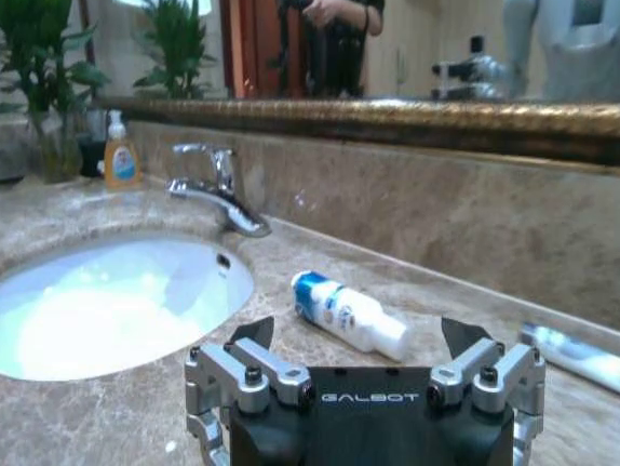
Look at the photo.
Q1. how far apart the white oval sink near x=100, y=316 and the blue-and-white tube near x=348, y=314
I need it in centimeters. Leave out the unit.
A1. 36.0

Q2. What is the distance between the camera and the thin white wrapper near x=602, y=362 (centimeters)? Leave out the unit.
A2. 30.2

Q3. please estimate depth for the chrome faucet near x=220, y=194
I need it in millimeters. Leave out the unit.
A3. 627

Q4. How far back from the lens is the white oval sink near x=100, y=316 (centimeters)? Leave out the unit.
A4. 48.1

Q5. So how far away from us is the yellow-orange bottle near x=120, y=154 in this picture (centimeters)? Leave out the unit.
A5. 100.1

